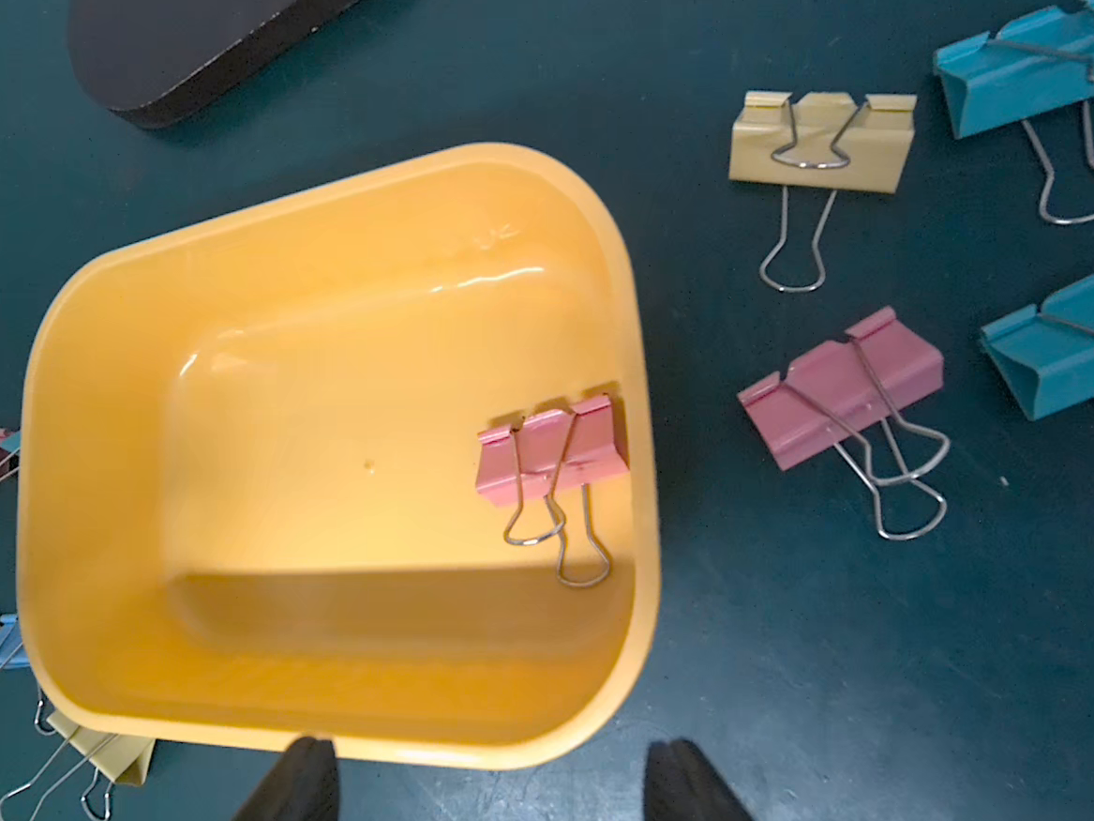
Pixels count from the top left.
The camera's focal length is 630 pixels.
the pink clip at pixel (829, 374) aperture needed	0.028 metres
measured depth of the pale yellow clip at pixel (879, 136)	0.196 metres
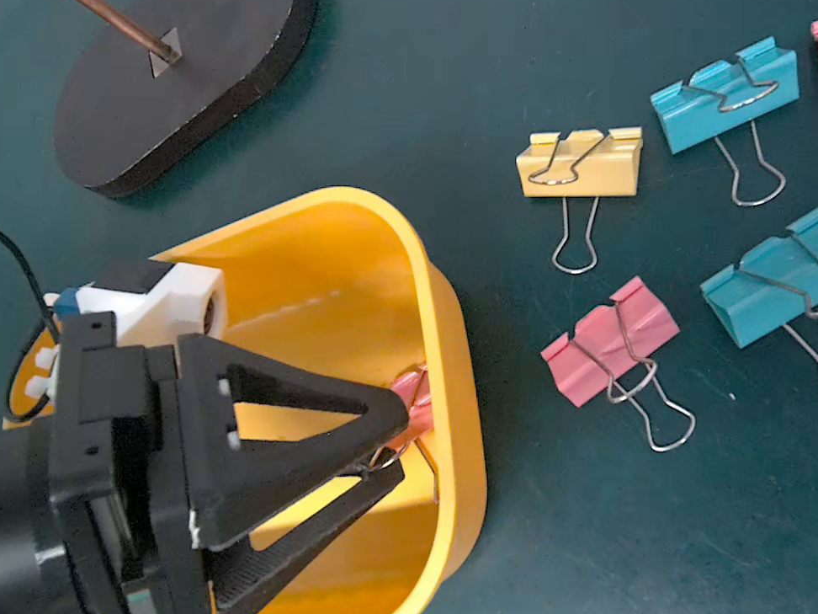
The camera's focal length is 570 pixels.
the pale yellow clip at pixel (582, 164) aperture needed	0.030 metres
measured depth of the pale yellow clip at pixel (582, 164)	0.252 metres
